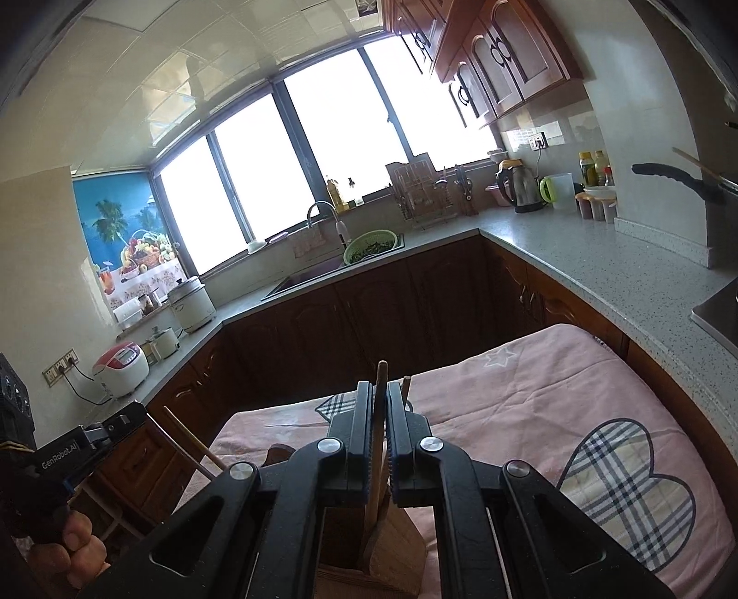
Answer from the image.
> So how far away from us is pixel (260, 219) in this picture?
1.99 m
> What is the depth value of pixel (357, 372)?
1.60 m
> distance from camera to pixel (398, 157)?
1.83 m
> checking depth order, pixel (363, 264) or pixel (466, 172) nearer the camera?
Pixel (363, 264)
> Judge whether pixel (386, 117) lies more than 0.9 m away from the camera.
Yes
